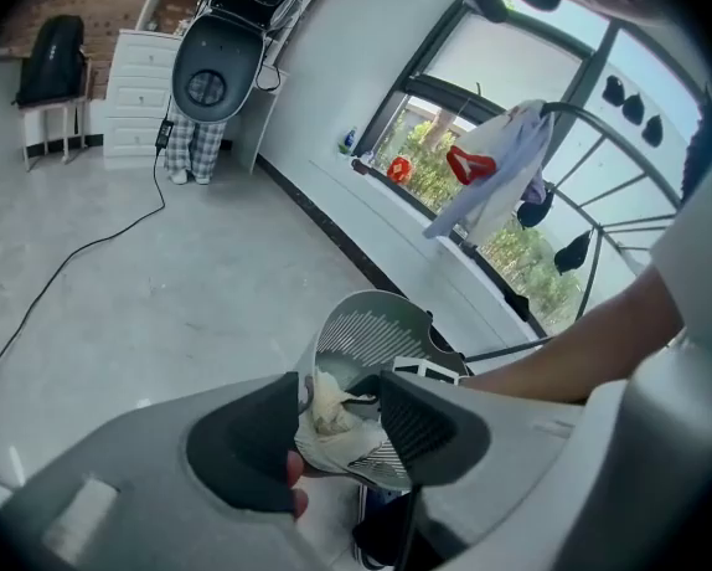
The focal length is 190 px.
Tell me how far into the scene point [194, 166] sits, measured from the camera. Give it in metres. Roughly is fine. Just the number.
0.67
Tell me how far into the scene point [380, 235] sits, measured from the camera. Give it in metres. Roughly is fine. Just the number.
0.88
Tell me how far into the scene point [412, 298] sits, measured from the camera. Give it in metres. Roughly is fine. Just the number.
0.86
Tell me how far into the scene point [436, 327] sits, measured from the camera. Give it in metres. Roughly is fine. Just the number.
0.83
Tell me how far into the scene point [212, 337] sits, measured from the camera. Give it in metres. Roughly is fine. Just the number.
0.40
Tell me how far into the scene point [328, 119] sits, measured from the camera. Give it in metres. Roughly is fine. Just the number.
0.87
